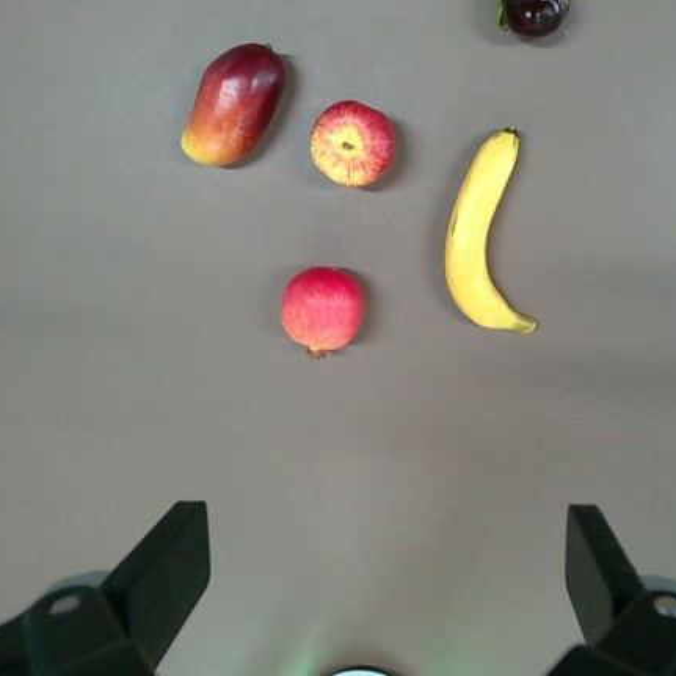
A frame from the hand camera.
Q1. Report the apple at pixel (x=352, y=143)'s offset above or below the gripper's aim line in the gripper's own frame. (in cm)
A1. up 17.0

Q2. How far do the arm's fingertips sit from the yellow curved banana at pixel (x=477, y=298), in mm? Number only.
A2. 416

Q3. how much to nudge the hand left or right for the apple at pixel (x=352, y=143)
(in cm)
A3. left 5.3

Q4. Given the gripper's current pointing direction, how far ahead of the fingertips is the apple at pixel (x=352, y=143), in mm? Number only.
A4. 371

